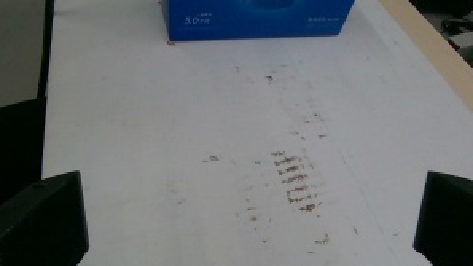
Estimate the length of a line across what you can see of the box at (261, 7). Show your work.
Real size ≈ 24.6 cm
Edges: (163, 7), (349, 7)
Apparent size = 349 − 163 = 186 px
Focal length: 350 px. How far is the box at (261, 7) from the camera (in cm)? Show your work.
Depth = focal length × real size / apparent size = 350 × 24.6 / 186 = 46.3 cm
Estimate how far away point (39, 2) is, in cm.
153.0
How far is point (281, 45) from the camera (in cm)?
47.2
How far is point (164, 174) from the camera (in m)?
0.34
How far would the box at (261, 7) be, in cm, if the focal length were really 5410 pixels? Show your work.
Depth = focal length × real size / apparent size = 5410 × 24.6 / 186 = 715.5 cm
